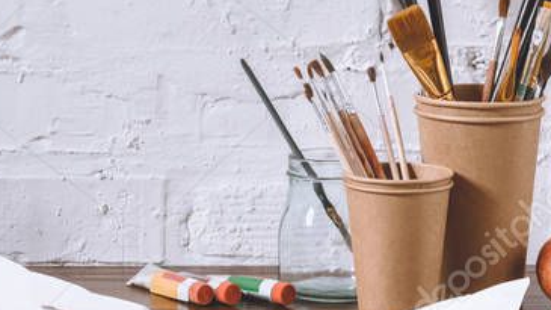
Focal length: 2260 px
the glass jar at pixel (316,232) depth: 64 inches.
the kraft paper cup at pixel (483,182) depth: 62 inches.
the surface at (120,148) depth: 69 inches.
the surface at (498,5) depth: 67 inches.
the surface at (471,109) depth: 61 inches.
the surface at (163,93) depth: 69 inches.
